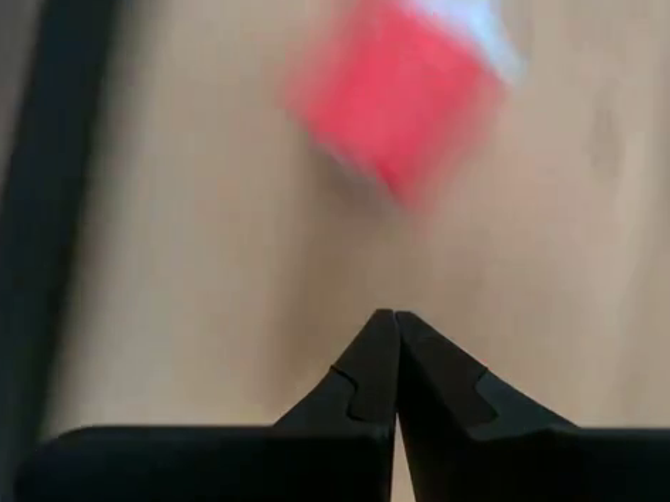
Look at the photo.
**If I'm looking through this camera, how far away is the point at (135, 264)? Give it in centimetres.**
12 centimetres

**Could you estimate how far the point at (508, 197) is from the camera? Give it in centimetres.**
11 centimetres

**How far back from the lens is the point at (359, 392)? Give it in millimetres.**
66 millimetres

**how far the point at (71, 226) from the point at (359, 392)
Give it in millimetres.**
87 millimetres

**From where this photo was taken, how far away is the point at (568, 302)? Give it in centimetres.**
11 centimetres

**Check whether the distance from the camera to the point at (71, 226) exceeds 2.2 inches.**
yep

